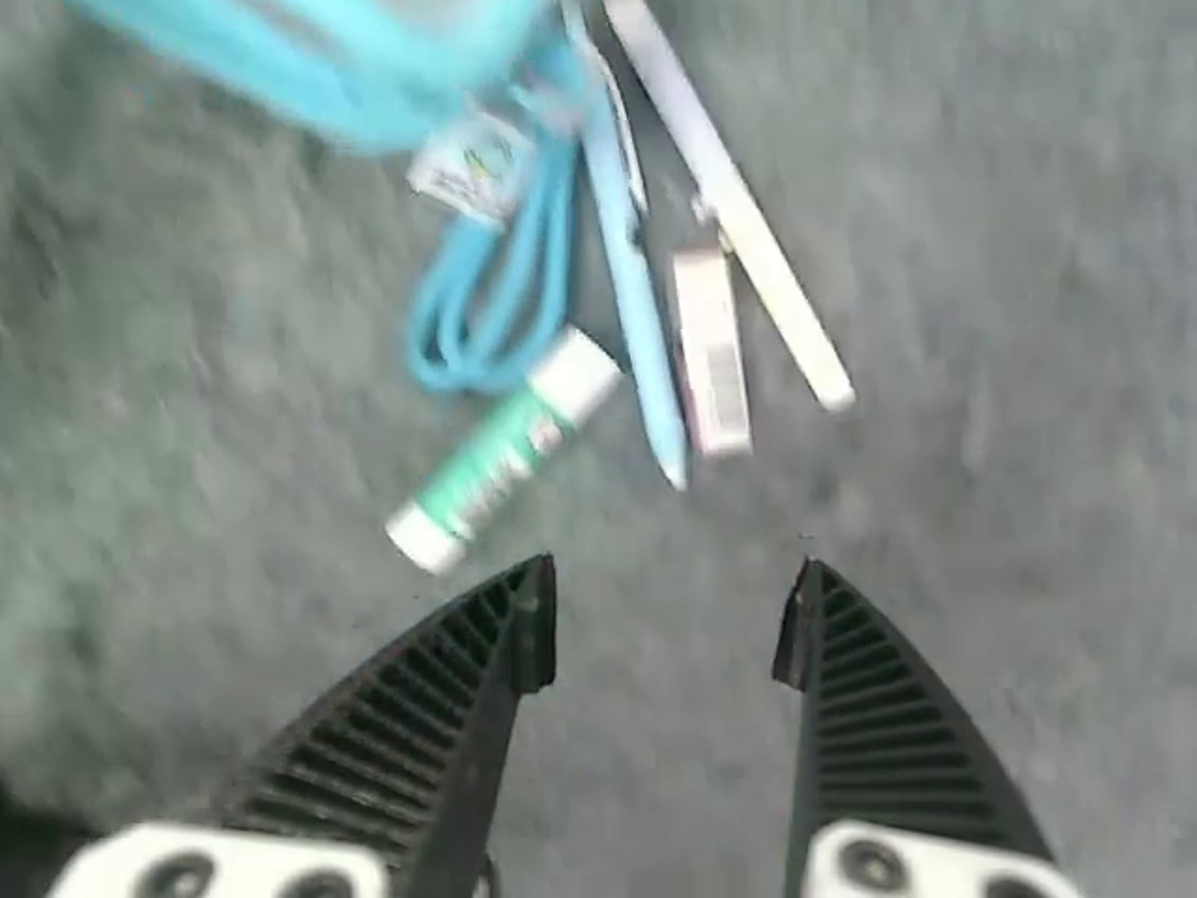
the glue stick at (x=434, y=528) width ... 2 cm
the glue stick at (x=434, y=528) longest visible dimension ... 8 cm
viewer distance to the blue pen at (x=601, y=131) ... 25 cm
